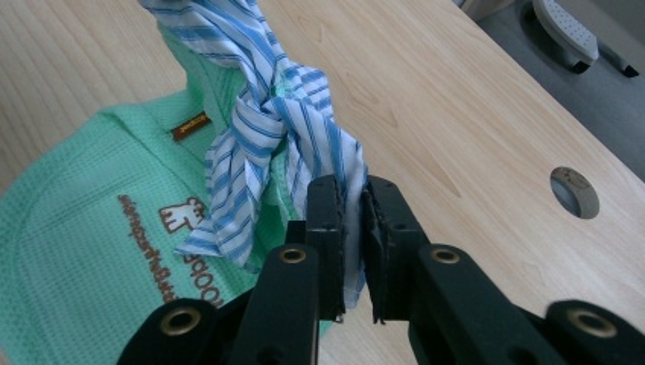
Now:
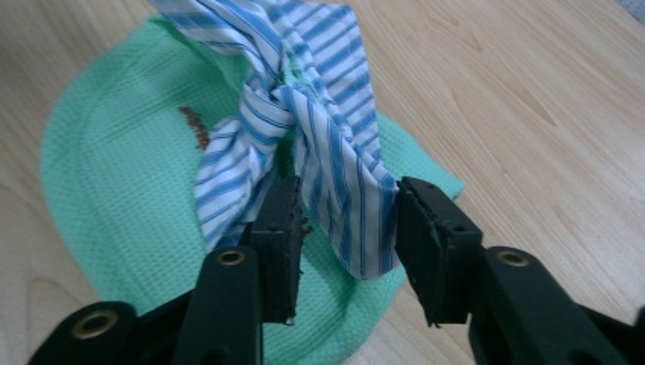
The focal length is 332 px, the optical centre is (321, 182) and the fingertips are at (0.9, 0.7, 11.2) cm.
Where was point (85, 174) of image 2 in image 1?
[22, 261]
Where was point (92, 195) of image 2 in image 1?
[25, 282]
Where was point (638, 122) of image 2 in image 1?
[535, 187]
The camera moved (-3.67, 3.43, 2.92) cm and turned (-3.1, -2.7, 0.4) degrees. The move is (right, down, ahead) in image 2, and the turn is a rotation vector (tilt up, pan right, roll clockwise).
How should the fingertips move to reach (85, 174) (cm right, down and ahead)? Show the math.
Match in image 1: (22, 261)
Lens distortion: small
Corrected for the turn = (22, 261) rotated by (3.1, 2.7, -0.4) degrees = (53, 241)
Disparity in y = 241 − 174 = 67 px
Pixels from centre = 241 − 182 = 59 px
Depth = (focal length × move down − pixels from centre × move ahead) / disparity = (332 × 3.43 − 59 × 2.92) / 67 = (1138.76 − 172.28) / 67 = 966.48 / 67 = 14.4 cm
Right of the camera ≈ -10.4 cm
Down from the camera ≈ -0.3 cm
Offset = (right, down, depth) − fingertips = (-10.4, -0.3, 14.4) − (0.9, 0.7, 11.2) = (-11.3, -1.0, 3.2) cm
If I closed now, would that point be between the fingertips? no
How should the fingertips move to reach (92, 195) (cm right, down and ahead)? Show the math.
Match in image 1: (25, 282)
Lens distortion: small
Corrected for the turn = (25, 282) rotated by (3.1, 2.7, -0.4) degrees = (56, 261)
Disparity in y = 261 − 195 = 66 px
Pixels from centre = 261 − 182 = 79 px
Depth = (focal length × move down − pixels from centre × move ahead) / disparity = (332 × 3.43 − 79 × 2.92) / 66 = (1138.76 − 230.68) / 66 = 908.08 / 66 = 13.8 cm
Right of the camera ≈ -9.7 cm
Down from the camera ≈ 0.6 cm
Offset = (right, down, depth) − fingertips = (-9.7, 0.6, 13.8) − (0.9, 0.7, 11.2) = (-10.6, -0.1, 2.6) cm
If I closed now, would that point be between the fingertips? no
